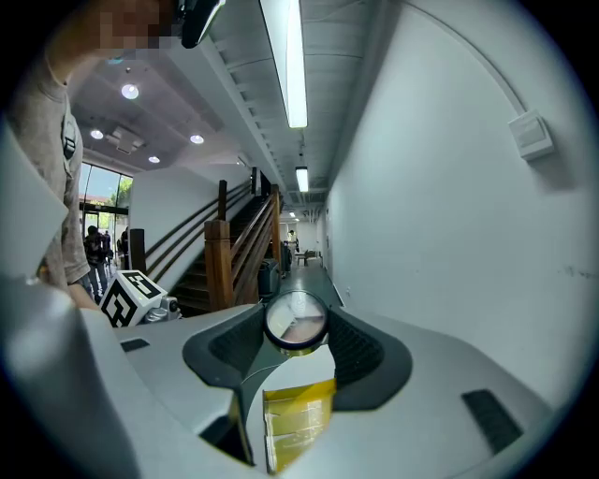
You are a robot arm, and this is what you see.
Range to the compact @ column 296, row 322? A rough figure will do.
about 0.09 meters
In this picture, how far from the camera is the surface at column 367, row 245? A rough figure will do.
about 1.13 meters
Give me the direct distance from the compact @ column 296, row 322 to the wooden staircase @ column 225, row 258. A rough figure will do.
about 1.13 meters
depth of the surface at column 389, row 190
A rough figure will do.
about 0.74 meters
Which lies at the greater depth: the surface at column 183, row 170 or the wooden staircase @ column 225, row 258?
the surface at column 183, row 170
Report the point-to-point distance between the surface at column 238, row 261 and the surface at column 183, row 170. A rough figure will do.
about 2.04 meters
